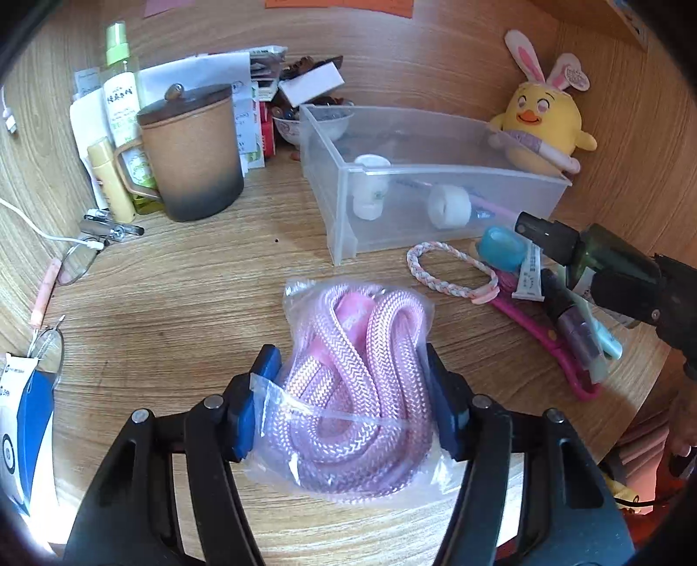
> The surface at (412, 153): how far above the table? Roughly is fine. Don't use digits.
fifteen millimetres
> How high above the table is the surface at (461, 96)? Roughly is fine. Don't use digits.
eighty-nine millimetres
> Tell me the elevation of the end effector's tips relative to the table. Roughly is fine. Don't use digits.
nineteen millimetres
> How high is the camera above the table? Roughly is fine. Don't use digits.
one hundred forty-two millimetres
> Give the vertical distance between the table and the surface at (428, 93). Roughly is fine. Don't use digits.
eighty-two millimetres
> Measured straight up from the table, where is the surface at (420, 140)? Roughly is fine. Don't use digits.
thirty-six millimetres
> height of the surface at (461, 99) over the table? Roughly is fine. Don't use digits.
eighty-four millimetres
